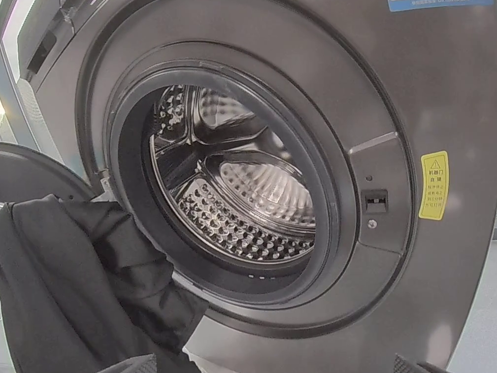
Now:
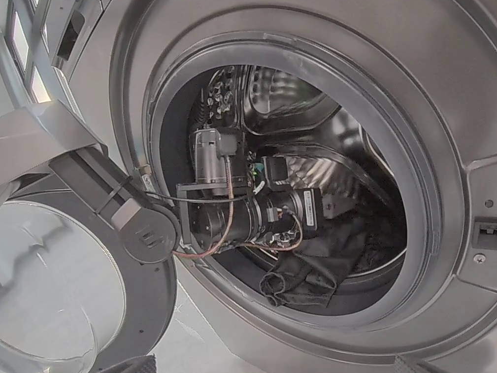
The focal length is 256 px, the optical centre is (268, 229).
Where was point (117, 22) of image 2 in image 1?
[86, 46]
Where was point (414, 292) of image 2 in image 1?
[330, 260]
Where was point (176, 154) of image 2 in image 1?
[131, 159]
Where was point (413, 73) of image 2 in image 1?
[302, 88]
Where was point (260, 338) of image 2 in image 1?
[213, 329]
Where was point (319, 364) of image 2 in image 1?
[268, 346]
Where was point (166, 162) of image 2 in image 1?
[123, 167]
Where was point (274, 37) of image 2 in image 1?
[207, 65]
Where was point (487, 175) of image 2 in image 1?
[364, 156]
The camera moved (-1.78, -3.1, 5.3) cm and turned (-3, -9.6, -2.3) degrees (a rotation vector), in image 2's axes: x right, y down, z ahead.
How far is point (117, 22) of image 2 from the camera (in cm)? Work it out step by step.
In image 1: (86, 46)
Lens distortion: too large to triangulate
Depth ≈ 18.0 cm
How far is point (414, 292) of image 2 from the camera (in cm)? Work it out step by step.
In image 1: (330, 260)
Lens distortion: too large to triangulate
Depth ≈ 19.4 cm
